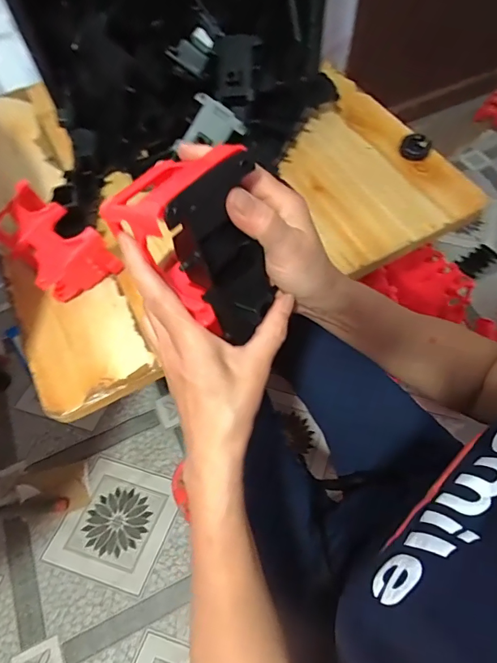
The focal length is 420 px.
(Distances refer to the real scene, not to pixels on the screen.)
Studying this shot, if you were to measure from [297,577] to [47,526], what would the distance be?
688 millimetres

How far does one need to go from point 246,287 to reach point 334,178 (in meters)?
0.419

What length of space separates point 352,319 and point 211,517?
0.184 m

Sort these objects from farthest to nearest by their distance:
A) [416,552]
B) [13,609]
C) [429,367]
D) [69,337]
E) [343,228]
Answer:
[13,609]
[343,228]
[69,337]
[429,367]
[416,552]

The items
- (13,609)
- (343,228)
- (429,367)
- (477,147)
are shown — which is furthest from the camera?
(477,147)

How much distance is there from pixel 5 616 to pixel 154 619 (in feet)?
0.956

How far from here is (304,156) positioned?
651 millimetres

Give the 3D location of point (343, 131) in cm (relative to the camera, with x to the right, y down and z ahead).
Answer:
(15.4, -32.3, 68.4)

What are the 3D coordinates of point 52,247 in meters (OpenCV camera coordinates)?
(-0.227, -0.097, 0.489)

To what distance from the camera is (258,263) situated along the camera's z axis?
0.295 metres

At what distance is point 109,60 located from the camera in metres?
0.537

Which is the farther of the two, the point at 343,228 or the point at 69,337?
the point at 343,228

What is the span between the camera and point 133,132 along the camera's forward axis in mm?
592

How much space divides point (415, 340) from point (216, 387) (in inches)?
7.61

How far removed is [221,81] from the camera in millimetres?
600

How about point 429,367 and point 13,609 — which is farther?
point 13,609

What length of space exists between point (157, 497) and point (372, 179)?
29.76 inches

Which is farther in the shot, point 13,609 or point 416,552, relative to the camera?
point 13,609

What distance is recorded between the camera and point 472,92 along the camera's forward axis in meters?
1.622

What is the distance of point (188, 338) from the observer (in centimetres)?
27.2

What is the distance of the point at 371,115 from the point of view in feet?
2.287

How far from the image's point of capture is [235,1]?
2.237 feet

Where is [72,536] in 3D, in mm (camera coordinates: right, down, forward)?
(-370, 430, 887)
